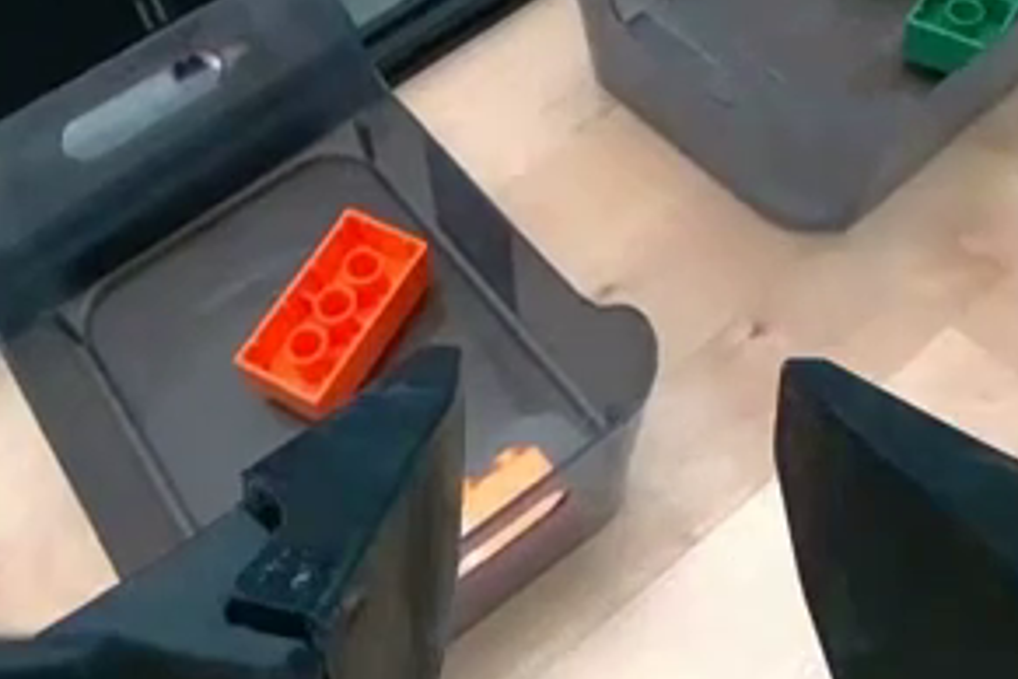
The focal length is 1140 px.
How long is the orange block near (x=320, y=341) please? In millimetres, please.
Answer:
65
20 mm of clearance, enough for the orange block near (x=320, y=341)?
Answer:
No
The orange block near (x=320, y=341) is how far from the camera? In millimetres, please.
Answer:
351
